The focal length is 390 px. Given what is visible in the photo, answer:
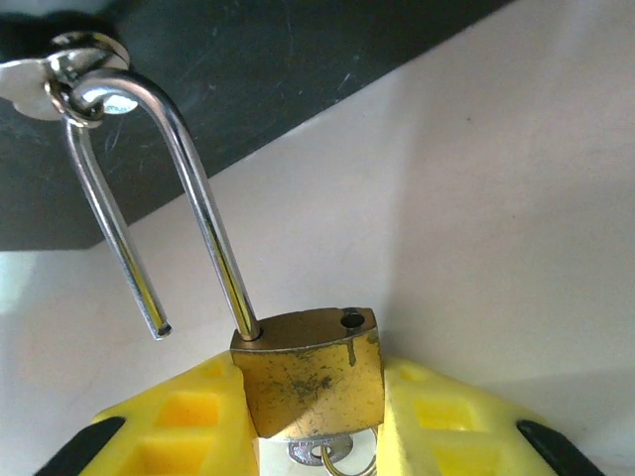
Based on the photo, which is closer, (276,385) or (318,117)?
(276,385)

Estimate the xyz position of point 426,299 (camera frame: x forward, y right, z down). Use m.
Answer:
(0.089, 0.026, 0.015)

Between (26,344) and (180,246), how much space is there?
0.429ft

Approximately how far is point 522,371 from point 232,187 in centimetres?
9.0

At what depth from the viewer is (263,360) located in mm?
79

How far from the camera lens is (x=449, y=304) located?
8.6 centimetres

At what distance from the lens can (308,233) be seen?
106mm

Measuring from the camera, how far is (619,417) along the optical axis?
69 millimetres

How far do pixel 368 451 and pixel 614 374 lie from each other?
0.06 meters

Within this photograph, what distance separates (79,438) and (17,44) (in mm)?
64

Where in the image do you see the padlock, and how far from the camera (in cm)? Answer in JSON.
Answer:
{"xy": [310, 372], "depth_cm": 8.0}

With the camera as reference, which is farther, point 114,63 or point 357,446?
point 357,446

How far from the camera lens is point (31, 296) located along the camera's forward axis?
0.19 m

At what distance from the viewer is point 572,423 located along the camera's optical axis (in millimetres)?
72

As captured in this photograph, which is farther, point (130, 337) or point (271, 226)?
point (130, 337)

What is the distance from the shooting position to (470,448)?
0.06 meters

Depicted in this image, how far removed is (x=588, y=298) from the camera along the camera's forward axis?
0.07 metres

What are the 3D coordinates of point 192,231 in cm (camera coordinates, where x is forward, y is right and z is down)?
(12.9, -4.0, -0.2)
